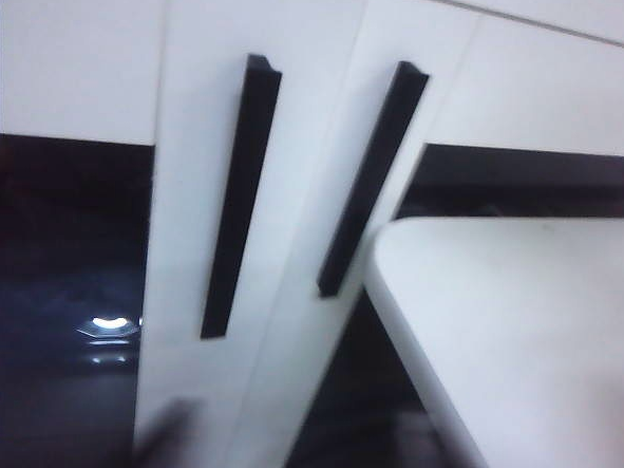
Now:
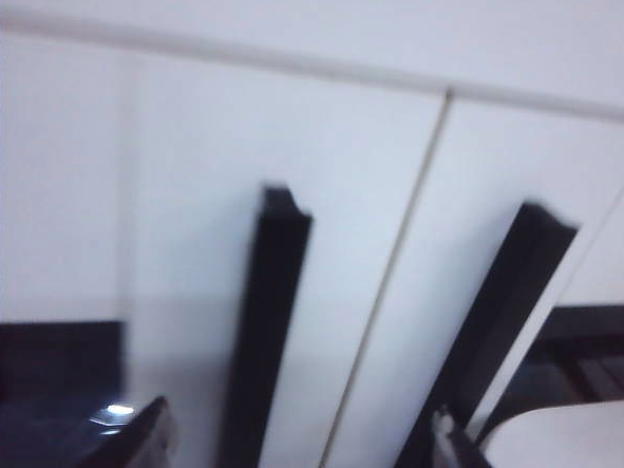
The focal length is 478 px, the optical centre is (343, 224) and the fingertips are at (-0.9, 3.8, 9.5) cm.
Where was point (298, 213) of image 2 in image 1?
[272, 70]
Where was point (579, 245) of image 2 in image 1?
[435, 94]
